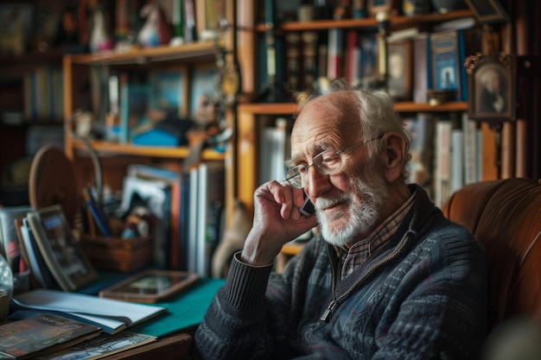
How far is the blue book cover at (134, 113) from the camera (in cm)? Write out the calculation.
Endpoints: (131, 83), (128, 142)
Real size ≈ 27.1 cm
Apparent size = √((131 - 128)² + (142 - 83)²) = 59 px
Focal length ≈ 610 px
Distance = focal length × real size / apparent size = 610 × 27.1 / 59 = 280.2 cm
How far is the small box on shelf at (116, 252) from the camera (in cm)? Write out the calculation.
Endpoints: (82, 249), (152, 251)
Real size ≈ 24.2 cm
Apparent size = √((152 - 82)² + (251 - 249)²) = 70 px
Distance = focal length × real size / apparent size = 610 × 24.2 / 70 = 210.9 cm
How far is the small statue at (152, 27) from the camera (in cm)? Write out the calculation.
Endpoints: (153, 2), (153, 46)
Real size ≈ 18.9 cm
Apparent size = 46 - 2 = 44 px
Distance = focal length × real size / apparent size = 610 × 18.9 / 44 = 262.0 cm
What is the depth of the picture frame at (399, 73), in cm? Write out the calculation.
Endpoints: (399, 42), (399, 100)
Real size ≈ 20.3 cm
Apparent size = 100 - 42 = 58 px
Distance = focal length × real size / apparent size = 610 × 20.3 / 58 = 213.5 cm
